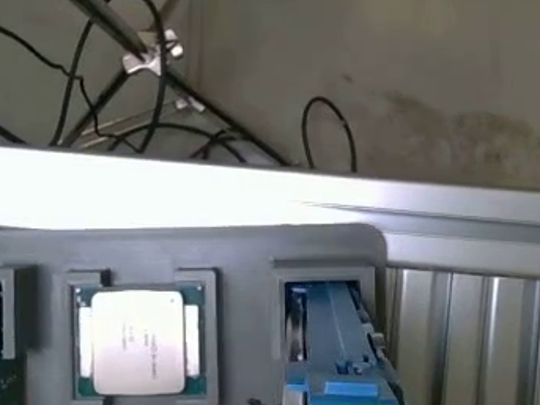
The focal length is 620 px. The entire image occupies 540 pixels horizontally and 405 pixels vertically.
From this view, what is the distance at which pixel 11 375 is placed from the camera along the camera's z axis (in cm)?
25.5

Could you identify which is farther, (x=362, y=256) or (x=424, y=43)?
(x=424, y=43)

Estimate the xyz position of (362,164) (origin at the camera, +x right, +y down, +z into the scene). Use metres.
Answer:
(0.166, -0.068, 1.104)

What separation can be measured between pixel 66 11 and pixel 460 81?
0.72 metres

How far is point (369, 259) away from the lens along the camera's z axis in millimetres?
262

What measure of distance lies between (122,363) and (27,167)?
0.10 meters

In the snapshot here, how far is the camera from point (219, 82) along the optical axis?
1.11m

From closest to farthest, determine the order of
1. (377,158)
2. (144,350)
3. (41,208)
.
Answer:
(144,350) < (41,208) < (377,158)

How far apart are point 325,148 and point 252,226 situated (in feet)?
2.79

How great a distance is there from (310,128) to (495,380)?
2.836 ft

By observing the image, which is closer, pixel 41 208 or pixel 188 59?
pixel 41 208

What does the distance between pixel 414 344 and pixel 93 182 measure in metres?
0.16

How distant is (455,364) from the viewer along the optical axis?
0.876 feet

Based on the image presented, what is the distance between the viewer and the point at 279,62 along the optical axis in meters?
1.11

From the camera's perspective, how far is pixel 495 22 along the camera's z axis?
1.11 metres

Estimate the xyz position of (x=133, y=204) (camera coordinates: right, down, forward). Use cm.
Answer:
(-5.9, 0.1, 27.1)

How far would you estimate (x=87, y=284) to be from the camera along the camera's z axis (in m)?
0.26

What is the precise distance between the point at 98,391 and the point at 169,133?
0.85 metres

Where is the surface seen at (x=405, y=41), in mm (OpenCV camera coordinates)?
(244, -290, 1108)

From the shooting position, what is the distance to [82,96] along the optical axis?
3.654ft

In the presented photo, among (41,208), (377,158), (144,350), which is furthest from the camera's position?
(377,158)

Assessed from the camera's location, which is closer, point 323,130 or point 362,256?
point 362,256

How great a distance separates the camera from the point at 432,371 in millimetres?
267
